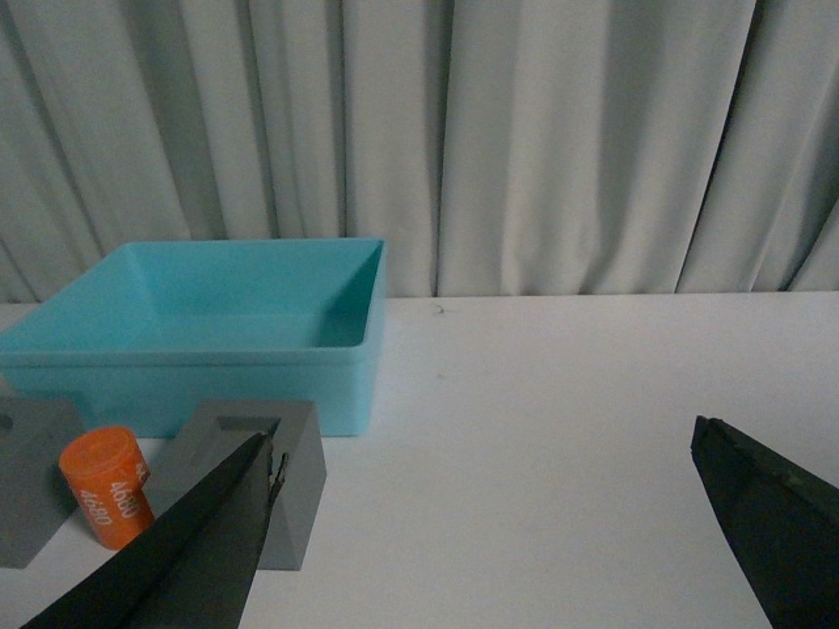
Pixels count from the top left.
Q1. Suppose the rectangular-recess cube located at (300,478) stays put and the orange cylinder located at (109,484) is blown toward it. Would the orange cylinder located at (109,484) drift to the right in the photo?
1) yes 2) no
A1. 1)

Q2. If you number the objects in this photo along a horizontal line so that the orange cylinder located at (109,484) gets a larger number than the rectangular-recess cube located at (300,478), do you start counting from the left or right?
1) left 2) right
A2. 2)

